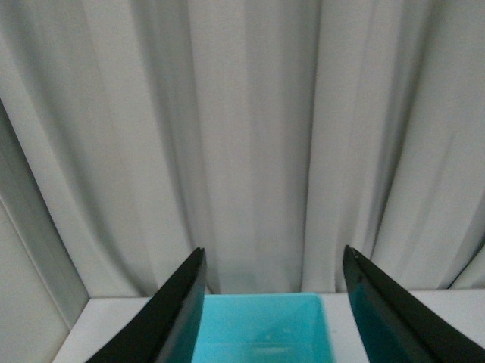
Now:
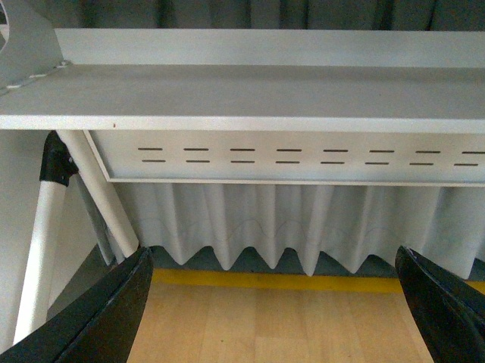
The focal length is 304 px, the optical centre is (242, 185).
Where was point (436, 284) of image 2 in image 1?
on the gripper
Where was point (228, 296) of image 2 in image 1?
out of view
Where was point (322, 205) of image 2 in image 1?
hidden
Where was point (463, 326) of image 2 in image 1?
on the gripper
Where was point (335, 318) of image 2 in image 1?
out of view
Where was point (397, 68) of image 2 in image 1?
out of view
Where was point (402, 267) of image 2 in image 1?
on the gripper
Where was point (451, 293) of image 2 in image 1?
on the gripper
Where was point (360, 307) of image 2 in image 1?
out of view
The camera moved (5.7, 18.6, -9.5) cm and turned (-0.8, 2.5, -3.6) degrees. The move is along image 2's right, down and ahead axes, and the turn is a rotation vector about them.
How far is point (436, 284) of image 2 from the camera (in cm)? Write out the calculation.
Match in image 1: it moves with the camera, so can't triangulate
Depth by eye: about 7.9 cm
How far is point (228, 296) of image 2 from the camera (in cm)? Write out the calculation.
Match in image 1: out of view, so can't triangulate
Depth by eye: about 76.8 cm
